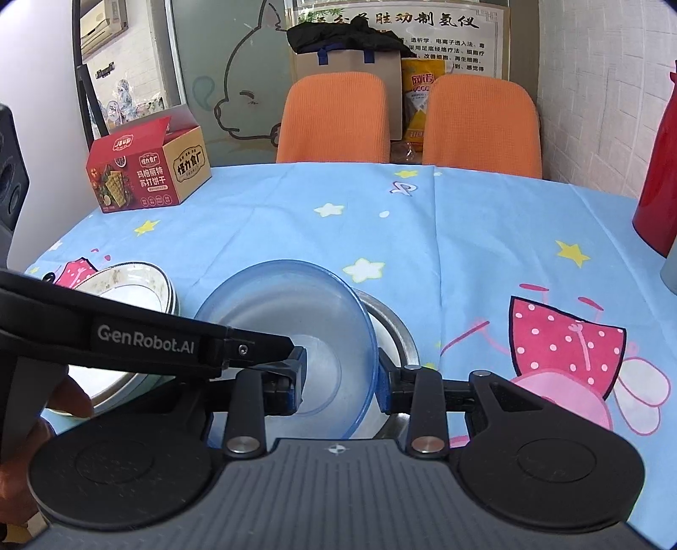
**Question:** Is distance camera to point (258, 182) smaller than 870 millimetres?
a. Yes
b. No
**Answer:** a

**Question:** Point (137, 313) is how far from the camera?
a. 114 millimetres
b. 68 millimetres
**Answer:** b

**Question:** What's the distance from my viewpoint to point (535, 50)?
a. 1483 millimetres
b. 863 millimetres
**Answer:** b

**Question:** From the camera's point of view, is point (187, 266) or point (244, 12) farther away?
a. point (244, 12)
b. point (187, 266)
**Answer:** a

**Question:** Point (183, 334) is it farther from camera than point (210, 248)?
a. Yes
b. No
**Answer:** b

